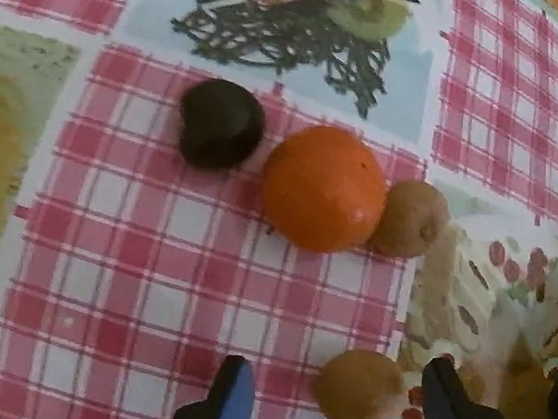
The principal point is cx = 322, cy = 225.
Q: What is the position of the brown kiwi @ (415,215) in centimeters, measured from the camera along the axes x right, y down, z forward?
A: (2.4, -1.0, 12.8)
